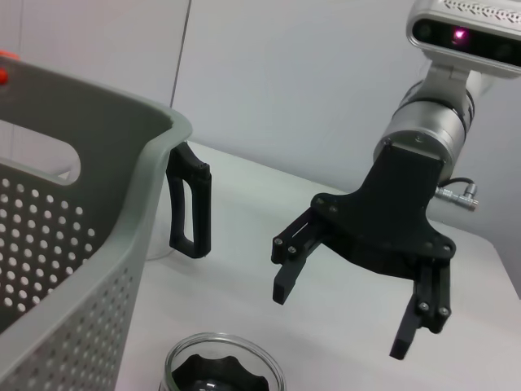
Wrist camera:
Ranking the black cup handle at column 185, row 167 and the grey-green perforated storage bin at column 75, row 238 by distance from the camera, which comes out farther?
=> Looks like the black cup handle.
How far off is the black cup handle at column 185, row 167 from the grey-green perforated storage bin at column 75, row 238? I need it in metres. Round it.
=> My estimate is 0.16 metres.
